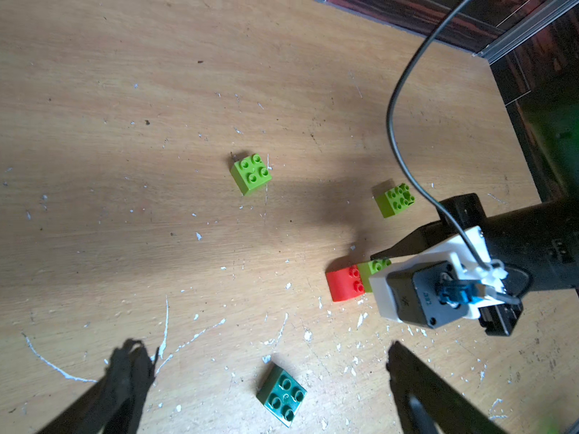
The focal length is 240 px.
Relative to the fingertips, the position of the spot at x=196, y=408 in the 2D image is lower.
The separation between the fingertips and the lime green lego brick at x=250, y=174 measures 19.3cm.
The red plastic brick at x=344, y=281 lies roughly 20.8cm from the fingertips.
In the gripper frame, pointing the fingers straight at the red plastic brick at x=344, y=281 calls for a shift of 9.2cm to the right and 9.8cm down.
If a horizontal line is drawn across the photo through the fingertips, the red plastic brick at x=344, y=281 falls above it.
